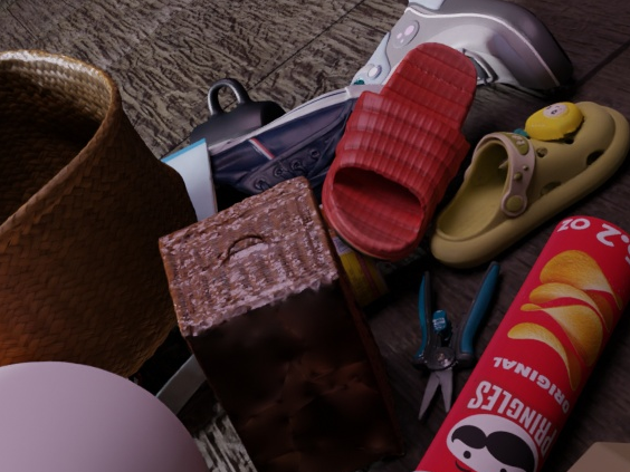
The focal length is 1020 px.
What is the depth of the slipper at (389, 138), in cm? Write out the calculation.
Opposite edges: (453, 47), (353, 248)
Actual span across the view ≈ 19.0 cm
Span in the image = √((453 - 353)² + (248 - 47)²) = 225 px
Depth = focal length × actual span / span in the image = 1020 × 19.0 / 225 = 86.1 cm
